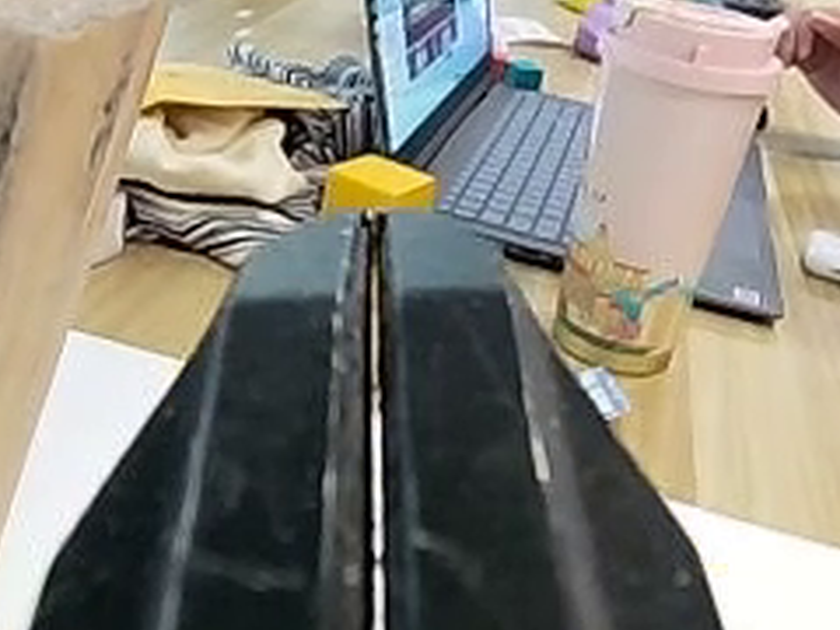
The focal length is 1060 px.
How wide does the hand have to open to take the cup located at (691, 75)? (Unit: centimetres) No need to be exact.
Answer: It's about 7cm across.
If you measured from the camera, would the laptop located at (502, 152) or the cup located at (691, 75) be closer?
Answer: The cup is nearer the lens.
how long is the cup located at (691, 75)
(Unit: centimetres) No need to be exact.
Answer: Looks like 18cm.
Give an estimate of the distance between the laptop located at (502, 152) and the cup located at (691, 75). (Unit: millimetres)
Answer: About 279mm, straight-line.
